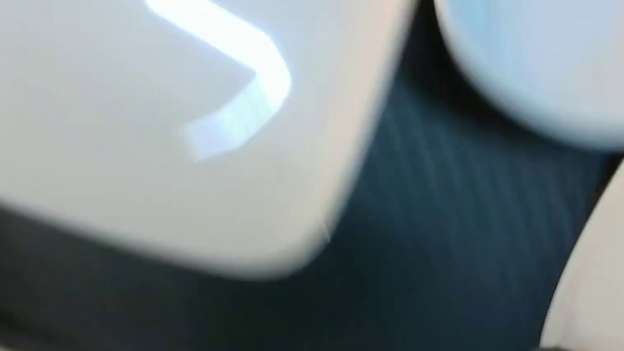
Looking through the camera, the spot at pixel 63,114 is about 10.8 inches away.
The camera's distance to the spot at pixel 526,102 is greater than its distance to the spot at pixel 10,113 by 1.7 inches.
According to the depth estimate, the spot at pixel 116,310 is 11.0 inches from the camera.
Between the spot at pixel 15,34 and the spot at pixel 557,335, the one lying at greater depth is the spot at pixel 15,34.
